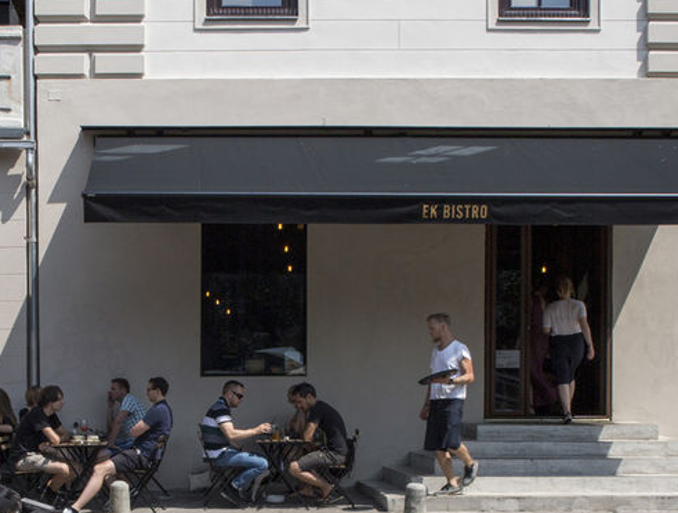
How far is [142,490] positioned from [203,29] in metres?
5.13

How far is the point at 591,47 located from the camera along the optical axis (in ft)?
42.8

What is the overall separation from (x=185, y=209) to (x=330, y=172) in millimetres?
1635

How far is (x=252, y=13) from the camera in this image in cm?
1297

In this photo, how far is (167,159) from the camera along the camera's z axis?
1214 centimetres

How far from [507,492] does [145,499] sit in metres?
3.77

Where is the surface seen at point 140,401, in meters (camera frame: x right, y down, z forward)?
(-2.22, 1.62, 12.81)

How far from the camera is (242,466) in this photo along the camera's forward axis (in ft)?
38.4

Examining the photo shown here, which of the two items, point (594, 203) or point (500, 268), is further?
point (500, 268)

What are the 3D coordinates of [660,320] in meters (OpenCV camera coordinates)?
(3.67, 0.72, 13.16)

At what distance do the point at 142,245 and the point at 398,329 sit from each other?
3.05 metres

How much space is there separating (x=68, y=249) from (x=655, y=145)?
22.0 ft

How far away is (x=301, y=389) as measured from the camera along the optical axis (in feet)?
39.8

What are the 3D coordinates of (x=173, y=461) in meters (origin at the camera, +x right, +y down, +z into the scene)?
(-1.85, 2.28, 12.85)

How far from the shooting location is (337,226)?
42.8 feet

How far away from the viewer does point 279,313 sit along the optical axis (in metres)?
13.1

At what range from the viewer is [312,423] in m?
12.0

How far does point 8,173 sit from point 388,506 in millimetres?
5536

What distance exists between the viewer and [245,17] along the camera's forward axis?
12.9 metres
